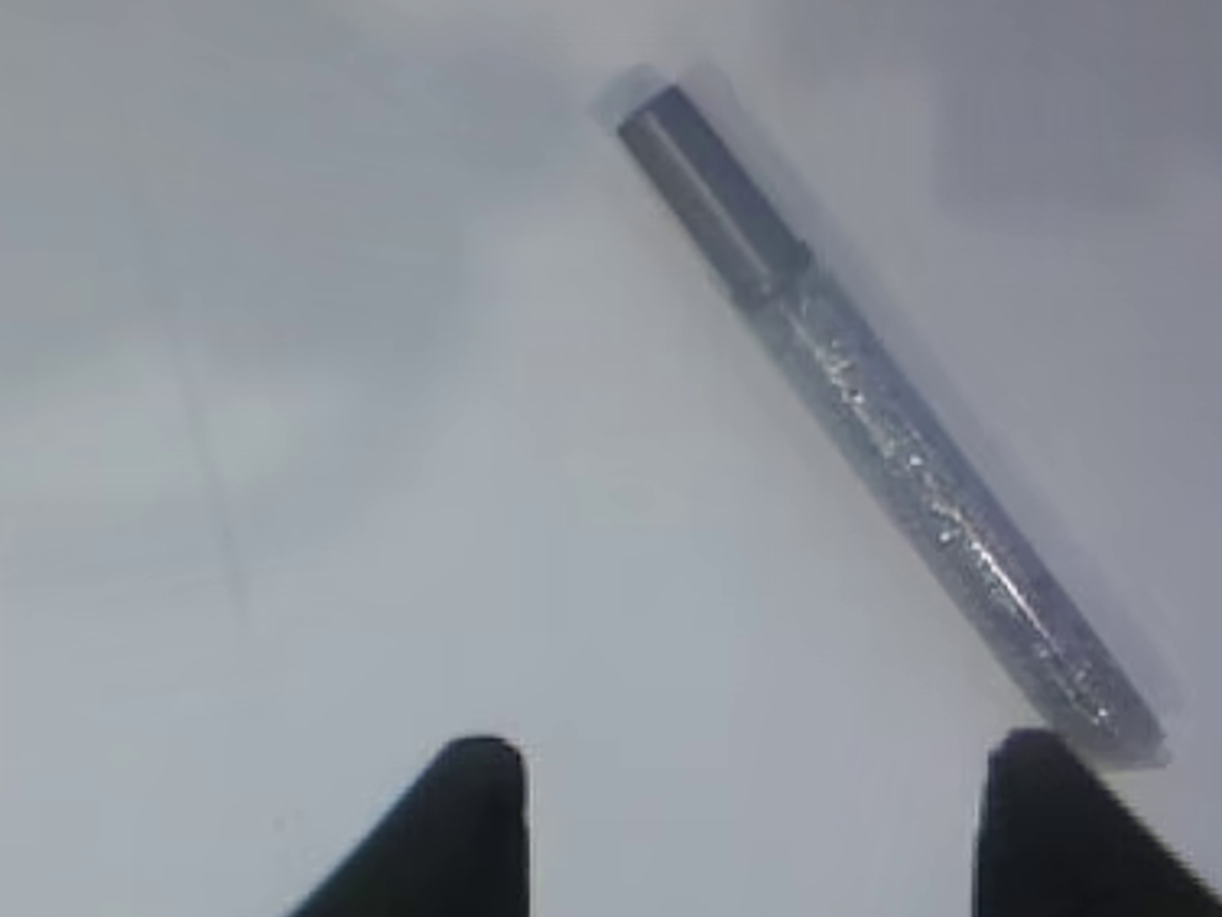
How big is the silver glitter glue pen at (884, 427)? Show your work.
True size: about 12.8 cm
Opposite edges: (644, 103), (1135, 766)
Apparent size = sqrt((1135 - 644)^2 + (766 - 103)^2) = 825 px
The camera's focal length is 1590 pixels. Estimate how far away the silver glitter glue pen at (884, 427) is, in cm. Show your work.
Depth = focal length * true size / apparent size = 1590 * 12.8 / 825 = 24.7 cm
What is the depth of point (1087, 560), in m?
0.257
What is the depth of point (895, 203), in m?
0.243
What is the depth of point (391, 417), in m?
0.239
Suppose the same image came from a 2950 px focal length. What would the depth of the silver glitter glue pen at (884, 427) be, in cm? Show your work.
Depth = focal length * true size / apparent size = 2950 * 12.8 / 825 = 45.8 cm
